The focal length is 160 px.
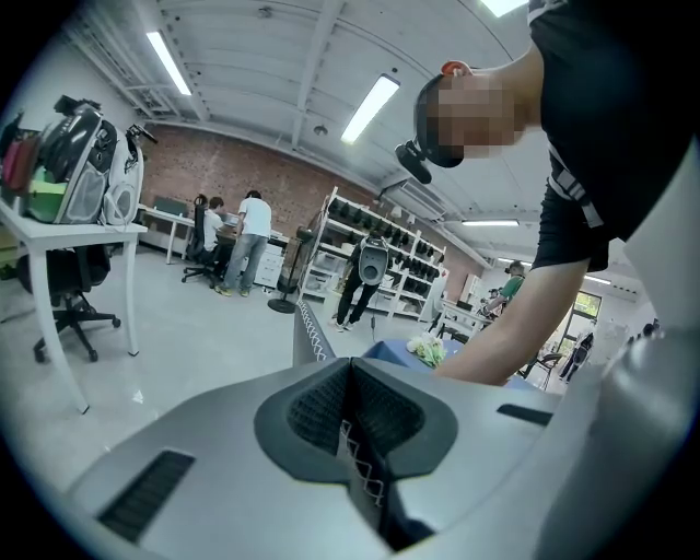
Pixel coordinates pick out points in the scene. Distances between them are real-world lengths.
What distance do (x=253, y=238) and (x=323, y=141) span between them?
7.756 feet

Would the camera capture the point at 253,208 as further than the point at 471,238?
No

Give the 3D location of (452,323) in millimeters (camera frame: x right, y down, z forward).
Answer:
(1442, 644, 2065)

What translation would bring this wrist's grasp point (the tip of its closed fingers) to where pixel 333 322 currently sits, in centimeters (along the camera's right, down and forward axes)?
(-24.5, 59.3, 222.7)

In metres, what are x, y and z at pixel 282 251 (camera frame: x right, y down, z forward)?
(-1.150, -0.457, 2.725)

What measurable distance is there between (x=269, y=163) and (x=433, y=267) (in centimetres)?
429.0

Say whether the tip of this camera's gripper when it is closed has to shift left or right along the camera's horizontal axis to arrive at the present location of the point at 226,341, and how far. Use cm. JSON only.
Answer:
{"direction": "left", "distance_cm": 102.7}

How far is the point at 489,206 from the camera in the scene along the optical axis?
105.96 inches

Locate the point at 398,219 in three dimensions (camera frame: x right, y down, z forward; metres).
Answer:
(1.179, -1.397, 3.761)

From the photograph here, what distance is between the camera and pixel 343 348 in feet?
5.750

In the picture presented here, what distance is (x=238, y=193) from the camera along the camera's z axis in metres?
2.613

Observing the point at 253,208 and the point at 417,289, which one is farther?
the point at 417,289

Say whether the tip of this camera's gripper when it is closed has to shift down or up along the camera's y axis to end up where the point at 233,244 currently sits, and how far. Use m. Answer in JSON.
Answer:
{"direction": "up", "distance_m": 0.564}

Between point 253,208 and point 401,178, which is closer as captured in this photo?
point 253,208

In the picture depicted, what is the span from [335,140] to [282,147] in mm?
1075

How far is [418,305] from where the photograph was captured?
4.167 meters

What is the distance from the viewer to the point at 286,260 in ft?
10.316

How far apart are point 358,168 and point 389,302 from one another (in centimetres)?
310.9

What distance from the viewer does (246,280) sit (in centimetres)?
208.9

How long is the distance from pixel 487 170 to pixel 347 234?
8.998 feet

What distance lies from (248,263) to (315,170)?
236.0cm

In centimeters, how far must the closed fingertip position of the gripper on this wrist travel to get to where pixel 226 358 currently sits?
138.0

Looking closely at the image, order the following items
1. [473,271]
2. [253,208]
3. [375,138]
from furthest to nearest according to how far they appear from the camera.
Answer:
[473,271] > [375,138] > [253,208]

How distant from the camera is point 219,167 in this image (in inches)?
92.39

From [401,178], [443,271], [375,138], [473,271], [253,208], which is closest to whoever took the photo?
[253,208]

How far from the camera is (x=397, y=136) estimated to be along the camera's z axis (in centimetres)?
203.4

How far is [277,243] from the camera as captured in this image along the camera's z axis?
2754 mm
